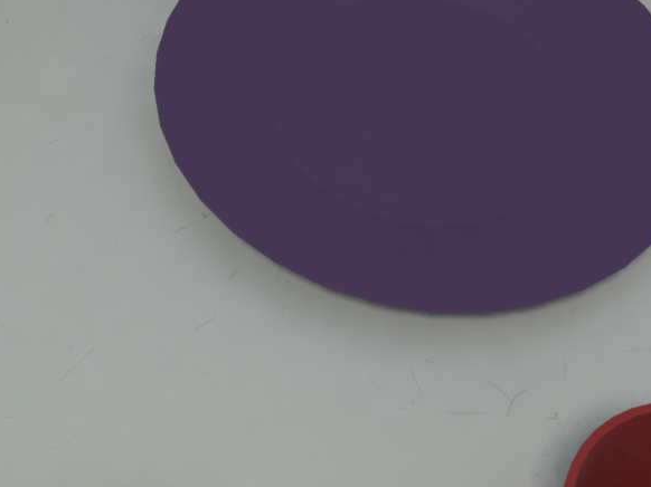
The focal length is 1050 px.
Less than 71 centimetres from the camera: is that where the plate near (426, 131) is?
Yes.
Tell me the distance between pixel (339, 88) and the plate near (426, 131).
5 centimetres.
Quick one: depth of pixel (437, 292)?
45 centimetres.
Quick one: depth of pixel (327, 458)?
42 centimetres.
Need depth of pixel (558, 15) from the camera.
56 centimetres.
how far between pixel (558, 15) and pixel (327, 458)
28 centimetres.
Distance of pixel (200, 144) from the lens?
49 centimetres.
How distant is pixel (357, 133) from pixel (437, 292)?
10 centimetres.
